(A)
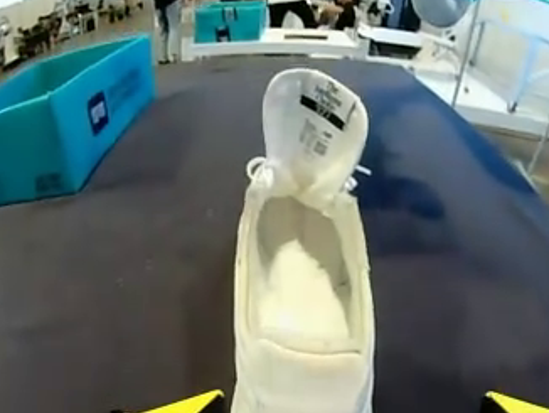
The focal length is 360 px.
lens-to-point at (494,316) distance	0.257 meters
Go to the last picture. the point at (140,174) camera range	0.454 meters
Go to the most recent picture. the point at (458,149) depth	0.519 meters
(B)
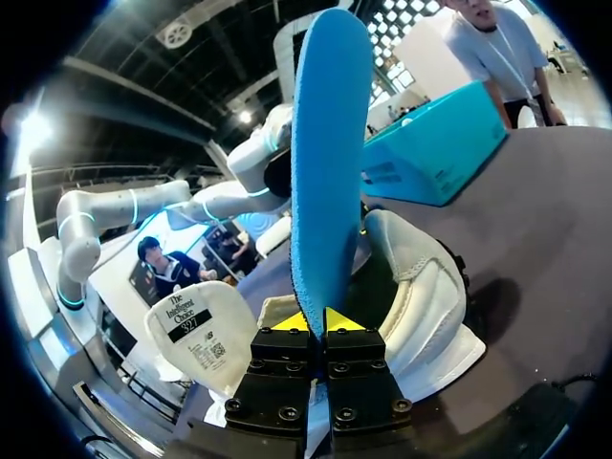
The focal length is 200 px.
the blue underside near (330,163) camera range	0.092 meters
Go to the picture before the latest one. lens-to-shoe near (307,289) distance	0.271 meters
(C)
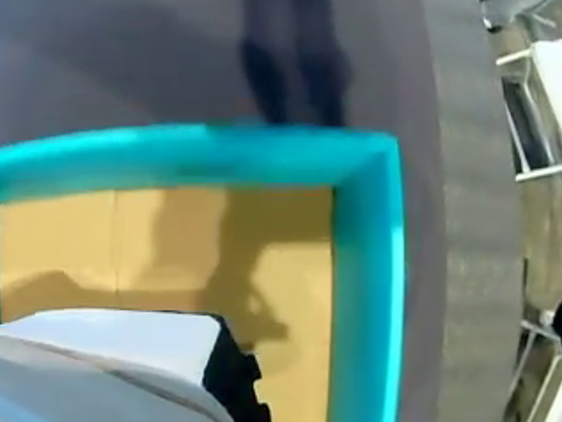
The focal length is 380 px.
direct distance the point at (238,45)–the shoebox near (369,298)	0.297 meters
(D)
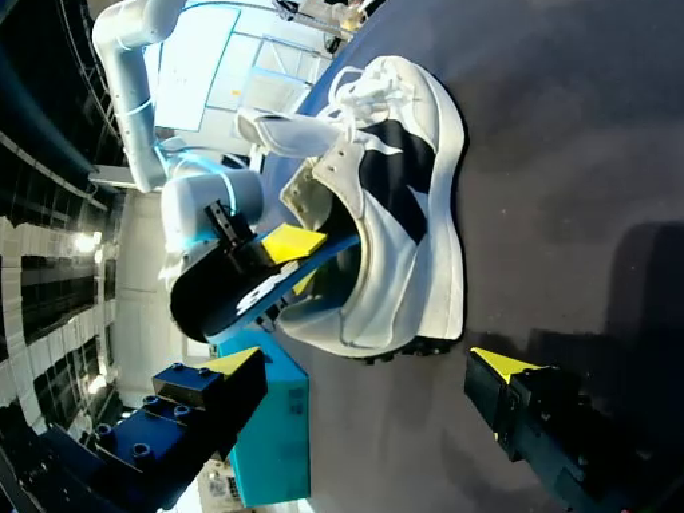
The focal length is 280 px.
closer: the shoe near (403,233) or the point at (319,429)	the shoe near (403,233)
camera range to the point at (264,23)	2.493 meters
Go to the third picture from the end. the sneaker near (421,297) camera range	0.095 meters
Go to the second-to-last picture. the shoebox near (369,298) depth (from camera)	0.260 meters
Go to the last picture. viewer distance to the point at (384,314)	0.176 meters
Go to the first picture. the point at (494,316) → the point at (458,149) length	0.342 meters
